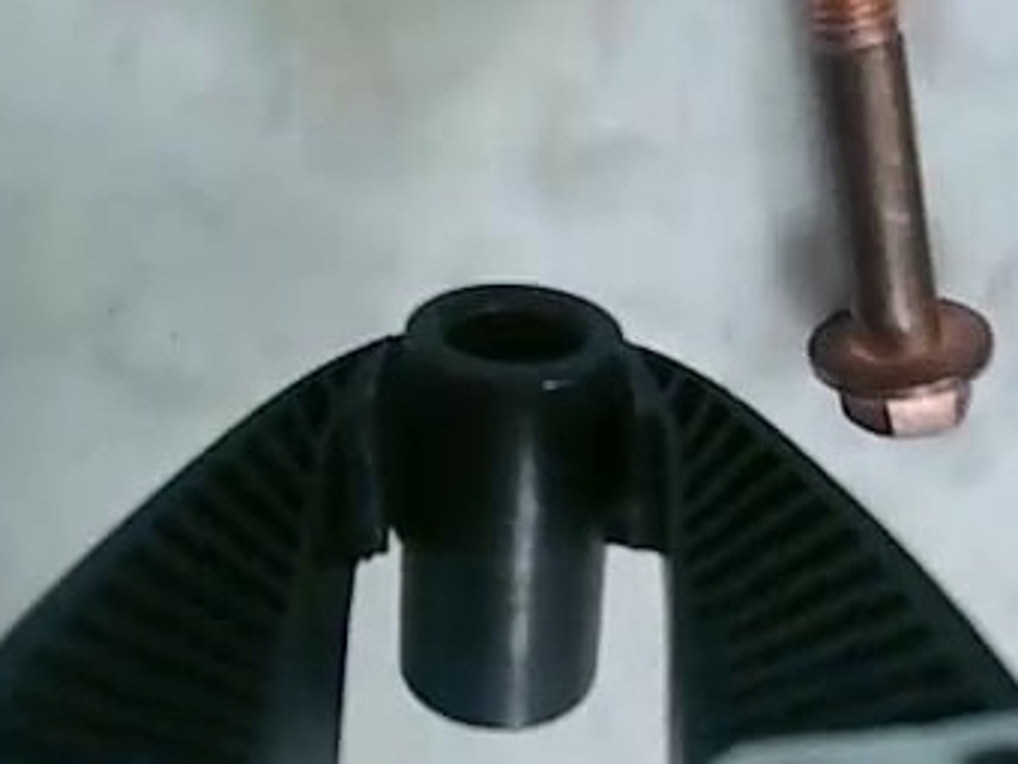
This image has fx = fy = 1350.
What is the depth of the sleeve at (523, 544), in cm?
12.8
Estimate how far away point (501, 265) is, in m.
0.159
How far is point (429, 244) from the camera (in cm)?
15.8
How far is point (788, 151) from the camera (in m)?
0.151
